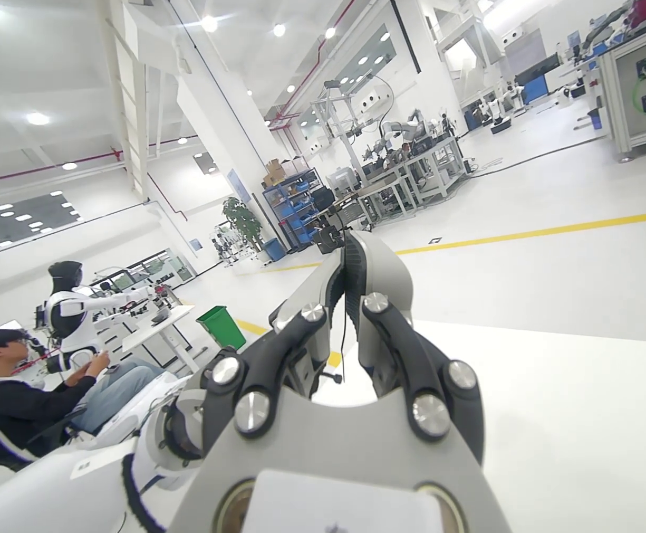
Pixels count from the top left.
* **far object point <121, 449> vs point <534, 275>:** Point <534, 275>.
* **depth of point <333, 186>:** 4.23 m.
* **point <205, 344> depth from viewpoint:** 3.10 m.
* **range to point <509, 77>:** 4.46 m.
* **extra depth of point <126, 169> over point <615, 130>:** 4.68 m.
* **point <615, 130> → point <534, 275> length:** 1.76 m.
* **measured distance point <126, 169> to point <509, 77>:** 9.43 m.
